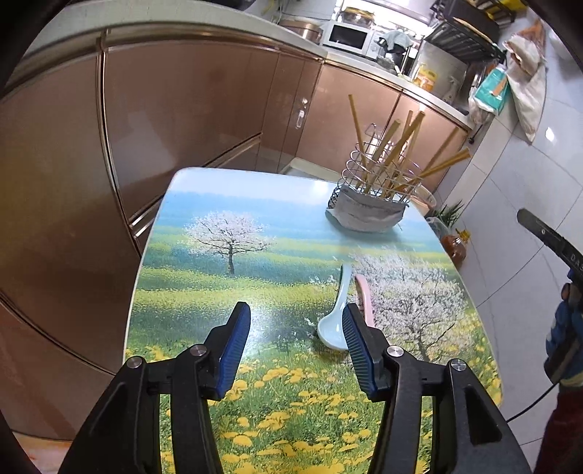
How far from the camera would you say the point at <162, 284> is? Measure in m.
0.240 m.
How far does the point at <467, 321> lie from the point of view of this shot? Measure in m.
0.323 m.
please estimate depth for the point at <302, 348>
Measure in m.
0.239 m.
